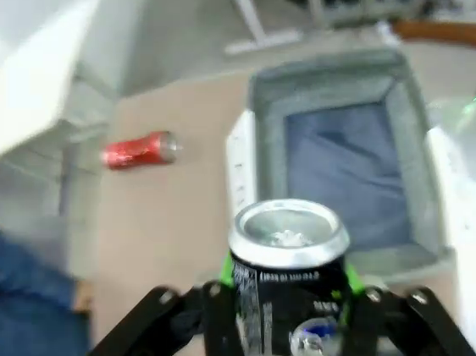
Question: gripper aperture needed for the red can at (140,152)? Use m. Tell me briefly.
Answer: I'd say 0.049 m.

Question: Report the depth value at the CAN basket. Use m. Tell me briefly.
Answer: About 0.423 m.

